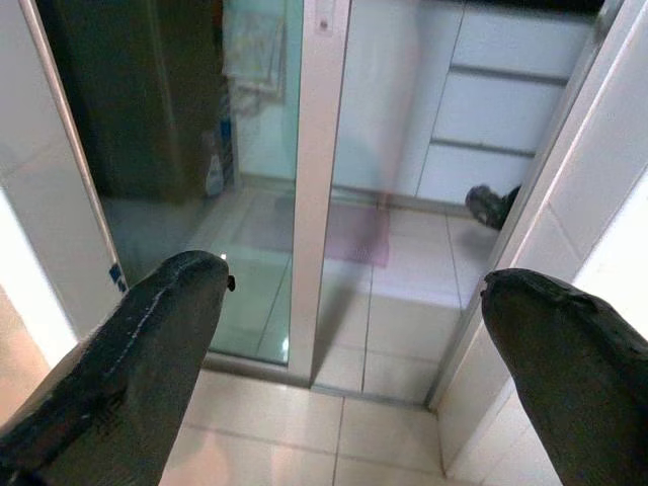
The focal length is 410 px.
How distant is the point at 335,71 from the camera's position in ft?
1.648

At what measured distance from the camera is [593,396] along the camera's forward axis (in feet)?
0.224

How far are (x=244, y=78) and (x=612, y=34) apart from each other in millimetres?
420

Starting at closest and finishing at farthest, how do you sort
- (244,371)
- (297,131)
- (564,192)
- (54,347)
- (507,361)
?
(507,361) < (564,192) < (297,131) < (54,347) < (244,371)

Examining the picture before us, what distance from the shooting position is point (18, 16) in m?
0.484

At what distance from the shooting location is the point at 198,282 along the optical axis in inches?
3.30

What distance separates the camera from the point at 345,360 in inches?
37.75

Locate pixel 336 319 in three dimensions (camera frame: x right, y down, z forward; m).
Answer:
(0.031, 0.192, 0.958)

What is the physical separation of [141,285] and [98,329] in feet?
0.041

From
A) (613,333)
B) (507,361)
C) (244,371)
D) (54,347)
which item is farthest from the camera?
(244,371)

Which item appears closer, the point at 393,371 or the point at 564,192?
the point at 564,192

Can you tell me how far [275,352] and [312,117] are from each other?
572 mm

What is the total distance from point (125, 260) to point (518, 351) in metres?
0.866

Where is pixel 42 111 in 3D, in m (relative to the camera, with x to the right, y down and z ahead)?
(-0.368, -0.163, 0.537)

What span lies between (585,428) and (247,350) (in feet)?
3.038

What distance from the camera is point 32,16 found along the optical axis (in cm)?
50.1

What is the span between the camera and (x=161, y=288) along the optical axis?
0.075m

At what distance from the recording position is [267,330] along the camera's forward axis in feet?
2.929

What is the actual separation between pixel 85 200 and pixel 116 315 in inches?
26.85

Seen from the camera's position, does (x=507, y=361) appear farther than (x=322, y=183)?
No

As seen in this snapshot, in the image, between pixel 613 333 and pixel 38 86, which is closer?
pixel 613 333

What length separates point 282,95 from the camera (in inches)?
21.85

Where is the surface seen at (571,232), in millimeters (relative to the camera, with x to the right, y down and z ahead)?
(267, -5, 441)
